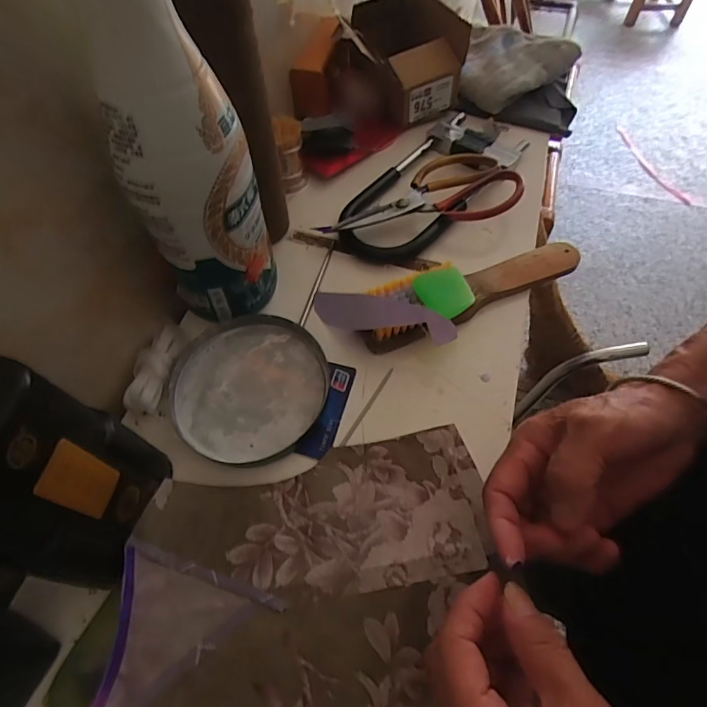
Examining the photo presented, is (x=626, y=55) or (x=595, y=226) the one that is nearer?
(x=595, y=226)

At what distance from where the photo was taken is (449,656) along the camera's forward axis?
222 mm

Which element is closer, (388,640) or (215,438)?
(388,640)

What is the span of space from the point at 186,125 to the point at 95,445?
19.0cm

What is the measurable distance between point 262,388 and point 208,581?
14.6cm

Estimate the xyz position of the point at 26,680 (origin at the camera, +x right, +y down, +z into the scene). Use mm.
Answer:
(-189, 189, 261)

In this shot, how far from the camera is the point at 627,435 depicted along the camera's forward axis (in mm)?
245

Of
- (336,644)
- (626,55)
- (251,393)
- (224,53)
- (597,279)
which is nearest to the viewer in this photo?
(336,644)

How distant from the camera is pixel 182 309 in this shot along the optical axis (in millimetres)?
401

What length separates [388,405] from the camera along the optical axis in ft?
1.23

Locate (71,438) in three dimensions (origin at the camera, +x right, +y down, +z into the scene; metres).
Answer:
(-0.145, 0.043, 0.231)

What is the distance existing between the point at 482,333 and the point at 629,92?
2.32m

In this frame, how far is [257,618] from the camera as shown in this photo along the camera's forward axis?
0.27 m

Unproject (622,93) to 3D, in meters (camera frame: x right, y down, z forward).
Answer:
(1.223, -1.182, 2.055)

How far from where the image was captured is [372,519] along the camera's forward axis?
1.052ft

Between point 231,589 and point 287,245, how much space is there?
315 mm

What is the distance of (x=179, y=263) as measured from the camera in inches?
13.25

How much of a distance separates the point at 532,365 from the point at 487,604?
1.06 m

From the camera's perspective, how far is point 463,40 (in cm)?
51.1

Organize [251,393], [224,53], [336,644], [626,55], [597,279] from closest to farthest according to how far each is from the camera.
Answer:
1. [336,644]
2. [224,53]
3. [251,393]
4. [597,279]
5. [626,55]

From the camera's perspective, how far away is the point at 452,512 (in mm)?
331

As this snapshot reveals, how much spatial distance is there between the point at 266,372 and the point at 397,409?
0.375ft

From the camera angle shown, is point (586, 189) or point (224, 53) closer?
point (224, 53)
